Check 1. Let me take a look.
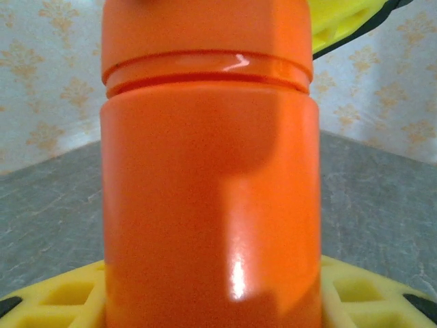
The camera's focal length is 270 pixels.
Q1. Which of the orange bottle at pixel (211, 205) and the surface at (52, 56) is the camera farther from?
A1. It would be the surface at (52, 56).

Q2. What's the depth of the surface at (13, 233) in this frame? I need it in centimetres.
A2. About 31.7 centimetres from the camera.

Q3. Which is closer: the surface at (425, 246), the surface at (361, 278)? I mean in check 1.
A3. The surface at (361, 278) is nearer the lens.

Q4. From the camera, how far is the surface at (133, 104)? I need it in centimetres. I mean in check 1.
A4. 5.1 centimetres, roughly.

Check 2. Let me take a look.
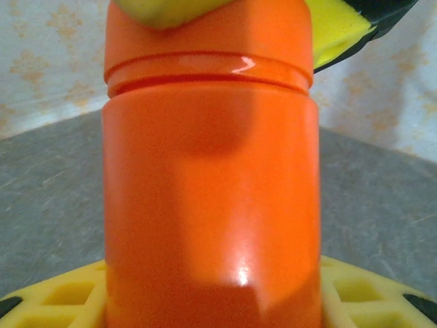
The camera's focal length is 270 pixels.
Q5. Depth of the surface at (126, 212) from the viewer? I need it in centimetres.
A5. 5.3 centimetres from the camera.

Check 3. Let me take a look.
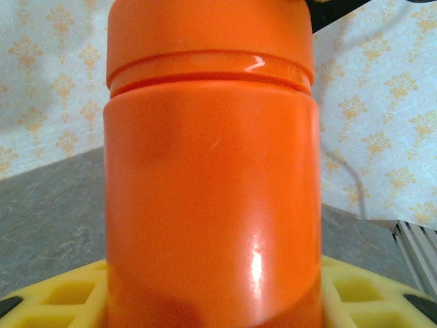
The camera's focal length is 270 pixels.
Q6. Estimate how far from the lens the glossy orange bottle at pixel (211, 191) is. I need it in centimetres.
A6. I'd estimate 4.8 centimetres.

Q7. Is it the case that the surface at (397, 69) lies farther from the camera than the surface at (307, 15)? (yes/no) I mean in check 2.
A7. Yes.

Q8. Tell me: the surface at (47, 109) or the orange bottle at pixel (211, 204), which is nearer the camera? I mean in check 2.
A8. The orange bottle at pixel (211, 204) is nearer the lens.

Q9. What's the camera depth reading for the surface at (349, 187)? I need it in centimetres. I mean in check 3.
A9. 62.8 centimetres.

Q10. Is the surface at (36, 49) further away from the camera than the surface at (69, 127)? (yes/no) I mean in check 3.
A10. No.

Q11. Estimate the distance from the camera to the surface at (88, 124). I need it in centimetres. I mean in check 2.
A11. About 49.5 centimetres from the camera.

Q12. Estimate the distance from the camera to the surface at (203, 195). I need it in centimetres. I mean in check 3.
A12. Somewhere near 4.8 centimetres.

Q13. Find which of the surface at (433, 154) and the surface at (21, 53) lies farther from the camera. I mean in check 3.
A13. The surface at (433, 154) is farther.

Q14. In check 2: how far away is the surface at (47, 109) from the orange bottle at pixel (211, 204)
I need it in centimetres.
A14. About 53.0 centimetres apart.

